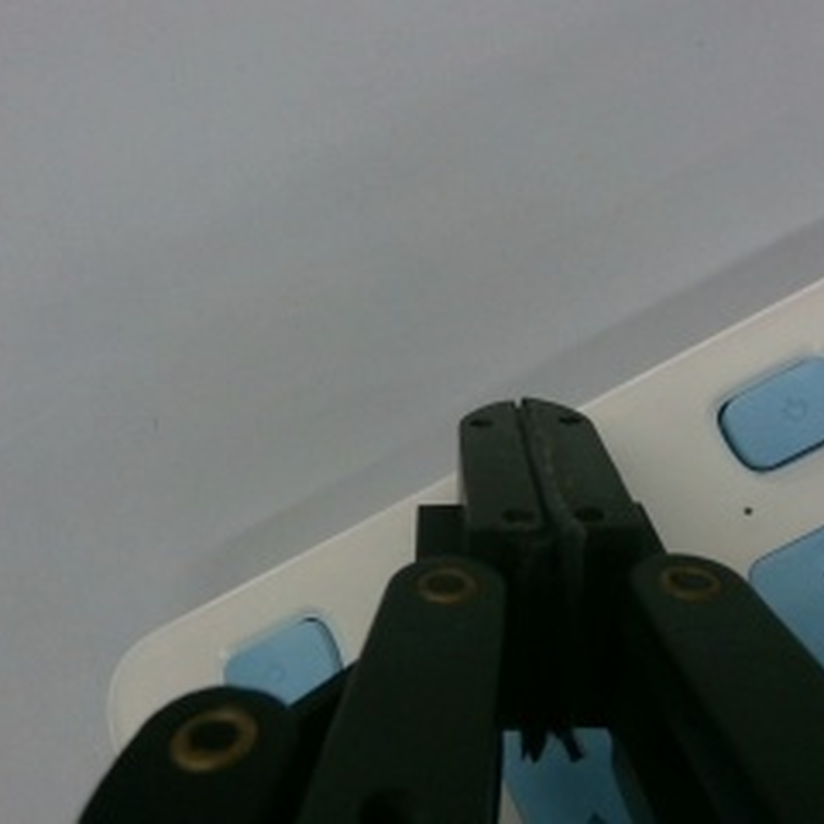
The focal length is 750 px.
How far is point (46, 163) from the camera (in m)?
0.189
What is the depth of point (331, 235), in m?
0.166
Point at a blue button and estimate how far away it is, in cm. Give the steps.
Pixel: (801, 406)
Edges: (772, 376), (809, 450)
Size in the image = sqrt((809 - 772)^2 + (450 - 376)^2) = 83 px
Actual size ≈ 1.1 cm
Distance from the camera = focal length * actual size / size in the image = 750 * 1.1 / 83 = 9.9 cm
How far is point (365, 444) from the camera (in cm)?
15.2
